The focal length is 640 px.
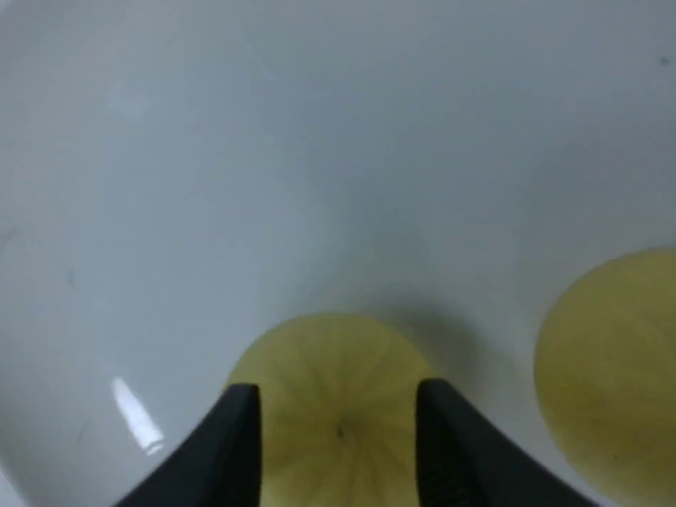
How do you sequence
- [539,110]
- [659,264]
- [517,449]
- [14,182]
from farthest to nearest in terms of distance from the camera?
1. [14,182]
2. [539,110]
3. [659,264]
4. [517,449]

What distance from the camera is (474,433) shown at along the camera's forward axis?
94 millimetres

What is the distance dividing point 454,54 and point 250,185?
6.5 centimetres

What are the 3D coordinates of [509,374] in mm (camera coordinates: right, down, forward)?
(43, 31, 164)

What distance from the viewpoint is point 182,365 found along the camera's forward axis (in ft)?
0.581

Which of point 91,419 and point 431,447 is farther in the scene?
point 91,419

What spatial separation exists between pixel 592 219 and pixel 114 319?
0.132m

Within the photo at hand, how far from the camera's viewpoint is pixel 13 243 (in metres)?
0.187

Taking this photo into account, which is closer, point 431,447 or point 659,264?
point 431,447

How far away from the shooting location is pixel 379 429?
0.129m

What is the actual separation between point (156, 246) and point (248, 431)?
94 millimetres

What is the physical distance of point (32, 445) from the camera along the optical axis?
18.2 centimetres

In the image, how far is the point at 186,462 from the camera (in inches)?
3.37

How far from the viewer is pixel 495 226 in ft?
0.549

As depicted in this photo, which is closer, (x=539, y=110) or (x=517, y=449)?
(x=517, y=449)

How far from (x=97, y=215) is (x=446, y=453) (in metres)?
0.131

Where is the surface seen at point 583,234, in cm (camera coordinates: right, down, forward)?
(6.1, -0.5, 16.4)

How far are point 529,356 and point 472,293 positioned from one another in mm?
21

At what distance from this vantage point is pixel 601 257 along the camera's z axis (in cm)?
16.3

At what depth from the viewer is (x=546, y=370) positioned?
134 mm

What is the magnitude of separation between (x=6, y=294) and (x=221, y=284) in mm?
67

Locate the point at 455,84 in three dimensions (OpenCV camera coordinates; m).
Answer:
(0.031, -0.045, 0.171)

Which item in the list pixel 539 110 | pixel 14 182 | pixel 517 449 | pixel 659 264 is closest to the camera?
pixel 517 449
